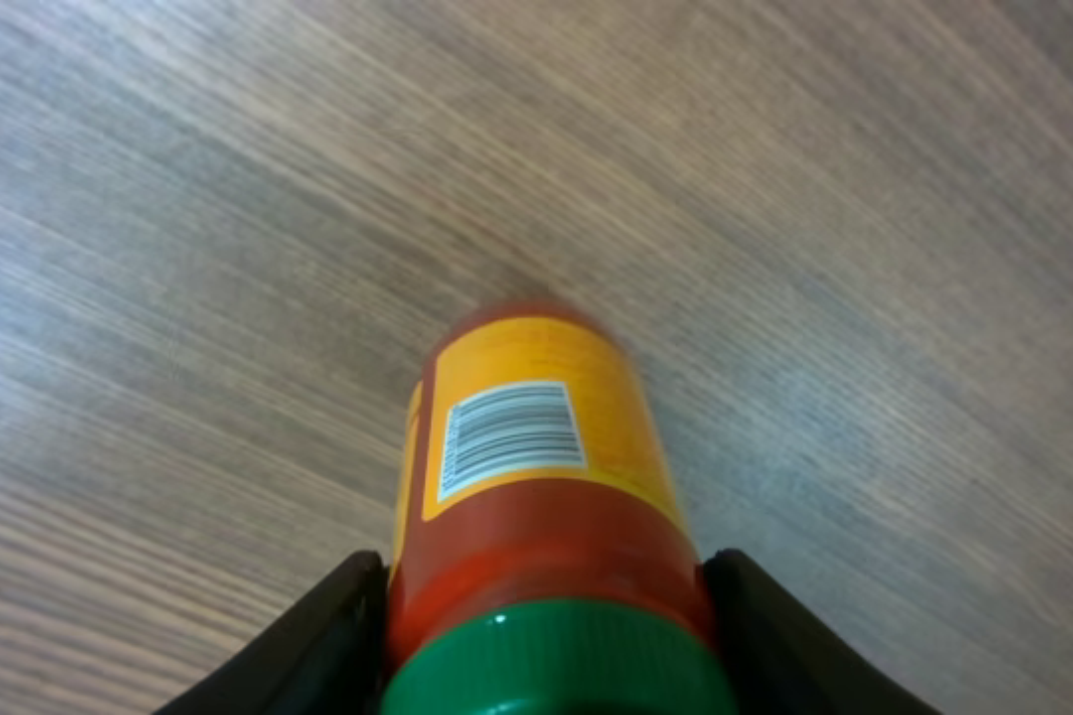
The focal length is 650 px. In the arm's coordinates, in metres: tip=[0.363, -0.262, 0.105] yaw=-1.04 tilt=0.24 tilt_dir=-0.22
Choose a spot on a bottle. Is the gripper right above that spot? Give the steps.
Bottle: pixel (551, 622)
Where the gripper would land: (487, 362)
Gap right in the picture ≈ -0.004 m
Gap up in the picture ≈ 0.014 m (as if seen from straight overhead; perspective puts the point's pixel below the landing spot)
Picture right, in the arm's axes = (cos(yaw), sin(yaw)) = (cos(-1.04), sin(-1.04)) = (0.506, -0.862)
Picture up, in the arm's axes = (-sin(yaw), cos(yaw)) = (0.862, 0.506)
Move = gap right · picture right + gap up · picture up = -0.004 · (0.506, -0.862) + 0.014 · (0.862, 0.506) = (0.010, 0.011) m
Target = tip + move = (0.363, -0.262) + (0.010, 0.011) = (0.373, -0.251) m
Distance to move = √(0.010² + 0.011²) = 0.015 m
Lined up (within 0.02 m)? 0.015 < 0.02, so yes
